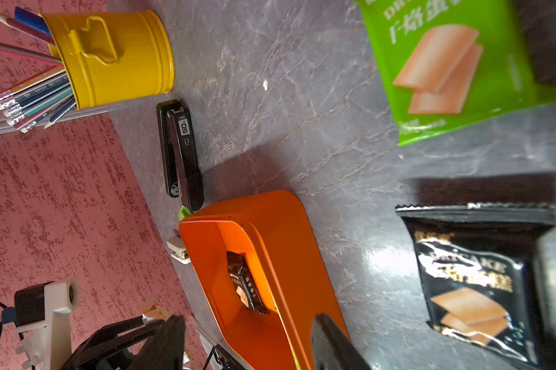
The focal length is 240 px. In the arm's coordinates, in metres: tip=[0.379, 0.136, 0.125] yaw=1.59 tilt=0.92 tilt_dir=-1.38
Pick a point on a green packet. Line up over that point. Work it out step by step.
Green packet: pixel (447, 40)
Spot straight below the gripper: (388, 213)
Error right in the image ≈ 0.002 m
Error up in the image ≈ 0.090 m
Image right, in the arm's axes = (cos(yaw), sin(yaw)) = (cos(1.59), sin(1.59)) = (-0.019, 1.000)
Image up, in the arm's axes = (-sin(yaw), cos(yaw)) = (-1.000, -0.019)
Move = error right × image right + error up × image up = 0.002 × (-0.019, 1.000) + 0.090 × (-1.000, -0.019) = (-0.090, 0.000) m
Target = tip + move = (0.379, 0.136) + (-0.090, 0.000) = (0.289, 0.136) m
Distance to move = √((-0.090)² + 0.000²) = 0.090 m
Lined up before moving (within 0.02 m)? 0.090 ≥ 0.02, so no
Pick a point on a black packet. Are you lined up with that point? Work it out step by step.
Black packet: pixel (238, 270)
Spot straight below the gripper: (388, 213)
Error right in the image ≈ -0.139 m
Error up in the image ≈ -0.174 m
Image right, in the arm's axes = (cos(yaw), sin(yaw)) = (cos(1.59), sin(1.59)) = (-0.019, 1.000)
Image up, in the arm's axes = (-sin(yaw), cos(yaw)) = (-1.000, -0.019)
Move = error right × image right + error up × image up = -0.139 × (-0.019, 1.000) + (-0.174) × (-1.000, -0.019) = (0.177, -0.136) m
Target = tip + move = (0.379, 0.136) + (0.177, -0.136) = (0.556, 0.000) m
Distance to move = √(0.177² + (-0.136)²) = 0.223 m
Lined up (within 0.02 m)? 0.223 ≥ 0.02, so no
